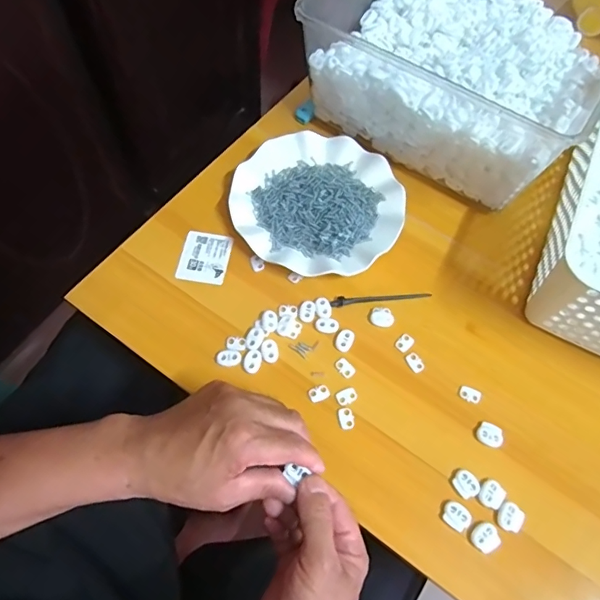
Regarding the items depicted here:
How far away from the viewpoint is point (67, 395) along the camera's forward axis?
0.519 meters

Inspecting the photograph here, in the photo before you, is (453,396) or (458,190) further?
(458,190)

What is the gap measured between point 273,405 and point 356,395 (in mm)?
109

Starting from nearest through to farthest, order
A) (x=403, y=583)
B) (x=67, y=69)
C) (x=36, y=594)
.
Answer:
1. (x=36, y=594)
2. (x=403, y=583)
3. (x=67, y=69)

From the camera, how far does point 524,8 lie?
580mm

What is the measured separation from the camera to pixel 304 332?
465mm

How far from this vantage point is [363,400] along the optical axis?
44.7 cm

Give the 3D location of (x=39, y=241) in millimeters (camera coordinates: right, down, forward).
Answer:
(-442, -99, 815)

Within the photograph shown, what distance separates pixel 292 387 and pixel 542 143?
337 mm

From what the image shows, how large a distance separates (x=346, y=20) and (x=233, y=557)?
23.66 inches

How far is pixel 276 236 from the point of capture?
50.0 centimetres

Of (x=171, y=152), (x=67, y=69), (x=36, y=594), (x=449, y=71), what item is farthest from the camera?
(x=171, y=152)

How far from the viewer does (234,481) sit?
0.338 metres

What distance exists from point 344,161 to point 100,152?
488mm

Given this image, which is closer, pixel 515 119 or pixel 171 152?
pixel 515 119

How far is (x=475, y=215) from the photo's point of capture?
545 millimetres

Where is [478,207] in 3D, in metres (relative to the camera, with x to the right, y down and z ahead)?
(0.203, -0.106, 0.547)

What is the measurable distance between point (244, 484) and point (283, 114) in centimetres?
44.5

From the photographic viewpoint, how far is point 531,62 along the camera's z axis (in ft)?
1.754

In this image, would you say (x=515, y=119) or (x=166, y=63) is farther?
(x=166, y=63)

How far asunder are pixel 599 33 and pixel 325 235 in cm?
53.0

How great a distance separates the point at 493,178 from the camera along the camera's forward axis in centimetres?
49.9

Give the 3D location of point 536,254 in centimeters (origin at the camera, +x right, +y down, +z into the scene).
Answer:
(25.6, -4.9, 52.0)
